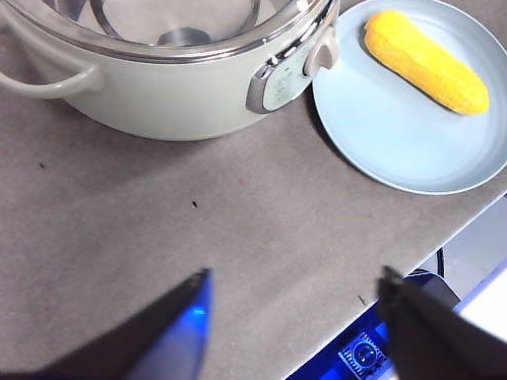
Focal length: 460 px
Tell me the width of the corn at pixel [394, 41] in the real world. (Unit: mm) 42 mm
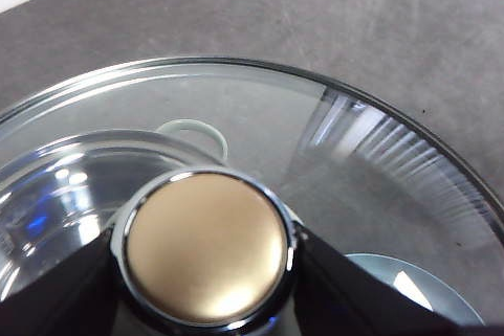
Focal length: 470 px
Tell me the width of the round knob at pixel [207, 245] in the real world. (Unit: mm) 34 mm
